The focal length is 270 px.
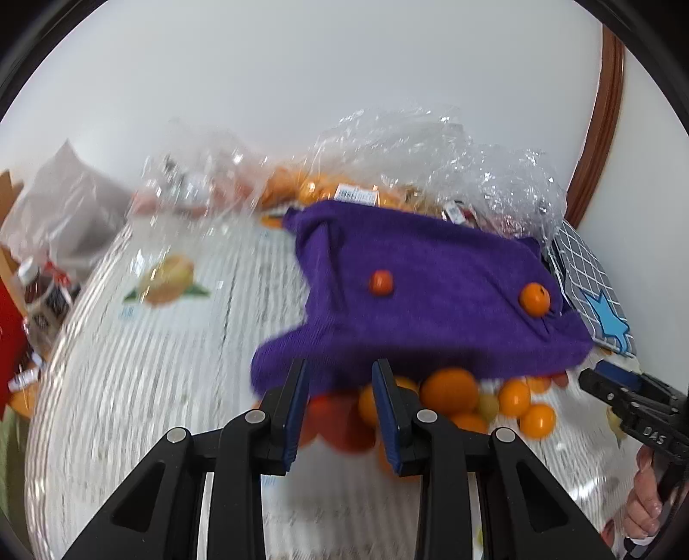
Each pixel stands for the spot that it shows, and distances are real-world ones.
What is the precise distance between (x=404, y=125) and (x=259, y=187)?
0.814ft

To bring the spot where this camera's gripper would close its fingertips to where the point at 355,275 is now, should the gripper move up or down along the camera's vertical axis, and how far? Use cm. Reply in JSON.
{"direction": "up", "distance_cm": 5.7}

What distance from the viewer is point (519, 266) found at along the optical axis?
34.1cm

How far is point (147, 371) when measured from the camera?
150 millimetres

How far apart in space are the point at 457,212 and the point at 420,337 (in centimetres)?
25.6

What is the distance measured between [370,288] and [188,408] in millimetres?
178

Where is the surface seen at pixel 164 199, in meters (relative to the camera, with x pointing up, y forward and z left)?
(0.100, 0.211, 0.178)

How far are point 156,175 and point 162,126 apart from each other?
0.681ft

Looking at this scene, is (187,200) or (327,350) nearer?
(327,350)

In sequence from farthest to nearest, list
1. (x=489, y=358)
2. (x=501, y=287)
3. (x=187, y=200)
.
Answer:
(x=501, y=287), (x=187, y=200), (x=489, y=358)

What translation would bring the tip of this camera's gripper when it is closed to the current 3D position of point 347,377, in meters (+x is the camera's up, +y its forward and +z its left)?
(-0.016, 0.036, -0.005)

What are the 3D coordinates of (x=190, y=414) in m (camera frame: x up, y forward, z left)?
(-0.074, 0.139, 0.097)

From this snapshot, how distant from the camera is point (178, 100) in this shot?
0.279 m

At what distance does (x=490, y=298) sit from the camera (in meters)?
0.277

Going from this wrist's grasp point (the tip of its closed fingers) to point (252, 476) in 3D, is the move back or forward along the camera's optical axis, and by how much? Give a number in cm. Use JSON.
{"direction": "back", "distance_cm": 7.7}

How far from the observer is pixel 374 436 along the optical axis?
0.504ft

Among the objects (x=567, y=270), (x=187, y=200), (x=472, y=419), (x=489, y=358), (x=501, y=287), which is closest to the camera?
(x=472, y=419)

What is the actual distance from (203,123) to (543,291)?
552 mm

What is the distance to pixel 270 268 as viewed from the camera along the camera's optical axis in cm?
25.3

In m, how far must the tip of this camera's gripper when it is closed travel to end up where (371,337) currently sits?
0.041

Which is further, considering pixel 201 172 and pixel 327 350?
pixel 201 172

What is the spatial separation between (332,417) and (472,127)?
0.538 m

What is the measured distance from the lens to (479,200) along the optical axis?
14.92 inches

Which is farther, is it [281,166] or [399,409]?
[281,166]

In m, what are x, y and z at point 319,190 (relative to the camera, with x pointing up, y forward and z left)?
(0.153, 0.352, 0.029)

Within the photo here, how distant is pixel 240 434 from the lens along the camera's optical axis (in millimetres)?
66

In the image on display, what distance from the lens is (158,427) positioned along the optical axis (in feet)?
0.413
